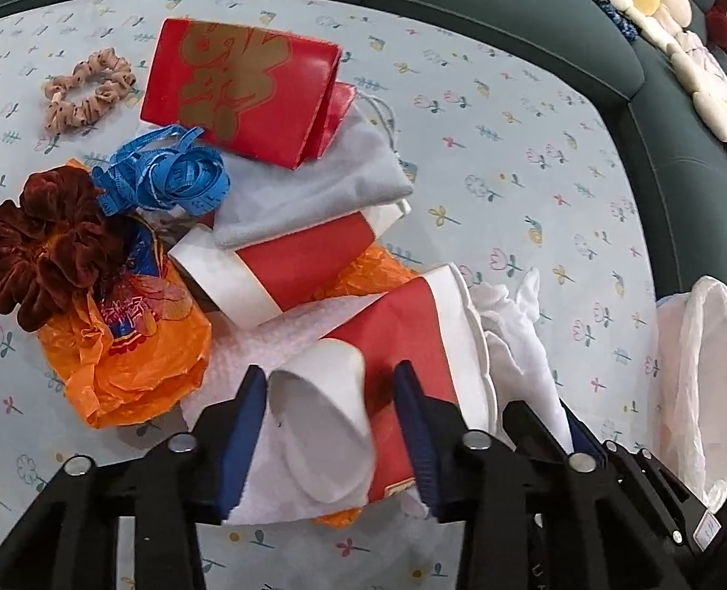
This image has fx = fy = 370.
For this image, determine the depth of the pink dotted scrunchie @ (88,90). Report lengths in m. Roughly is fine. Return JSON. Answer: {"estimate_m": 0.18}
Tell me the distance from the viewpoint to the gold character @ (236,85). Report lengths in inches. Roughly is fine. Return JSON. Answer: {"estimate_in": 5}
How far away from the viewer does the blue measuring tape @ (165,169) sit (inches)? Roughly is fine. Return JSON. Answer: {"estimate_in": 5}
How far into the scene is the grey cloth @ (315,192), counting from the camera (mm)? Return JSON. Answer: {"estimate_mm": 135}
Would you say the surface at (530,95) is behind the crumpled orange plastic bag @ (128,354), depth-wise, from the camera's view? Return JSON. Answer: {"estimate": true}
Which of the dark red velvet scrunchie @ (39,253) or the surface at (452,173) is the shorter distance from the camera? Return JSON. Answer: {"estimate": "dark red velvet scrunchie @ (39,253)"}
